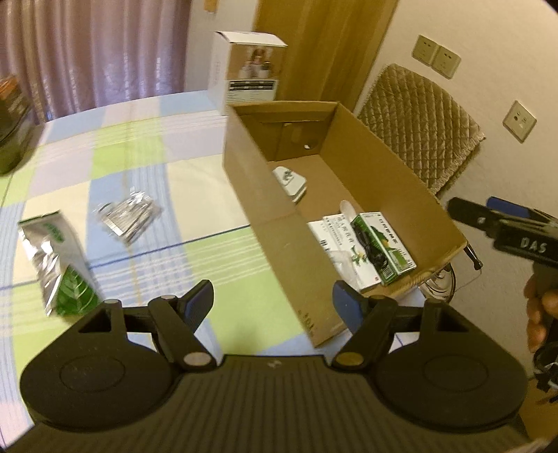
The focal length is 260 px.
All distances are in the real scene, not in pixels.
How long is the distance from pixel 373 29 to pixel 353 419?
101.2 centimetres

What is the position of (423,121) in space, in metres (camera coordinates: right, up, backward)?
(0.463, 0.311, -0.670)

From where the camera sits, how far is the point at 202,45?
0.918 metres

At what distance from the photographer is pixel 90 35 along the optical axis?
0.815 meters

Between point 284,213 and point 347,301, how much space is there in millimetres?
166

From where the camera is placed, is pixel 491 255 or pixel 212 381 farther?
pixel 491 255

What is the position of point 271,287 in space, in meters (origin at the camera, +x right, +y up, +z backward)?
(-0.004, -0.087, -0.336)

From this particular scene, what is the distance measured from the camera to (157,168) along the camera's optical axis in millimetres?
425

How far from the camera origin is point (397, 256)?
1.170ft

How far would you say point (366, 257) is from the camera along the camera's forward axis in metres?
0.360

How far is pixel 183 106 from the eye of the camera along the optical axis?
0.567 m

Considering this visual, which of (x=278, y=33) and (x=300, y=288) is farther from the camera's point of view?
(x=278, y=33)

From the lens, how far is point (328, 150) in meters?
0.509

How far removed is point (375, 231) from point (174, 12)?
1.420m

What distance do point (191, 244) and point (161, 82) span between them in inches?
54.19

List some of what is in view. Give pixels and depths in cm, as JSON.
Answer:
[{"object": "tabletop", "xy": [146, 167], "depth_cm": 42.1}, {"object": "silver-green foil pouch", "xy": [56, 251], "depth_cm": 23.7}]

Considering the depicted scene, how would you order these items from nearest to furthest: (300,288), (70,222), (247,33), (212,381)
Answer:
(212,381), (300,288), (70,222), (247,33)

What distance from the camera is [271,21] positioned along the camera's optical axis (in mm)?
546
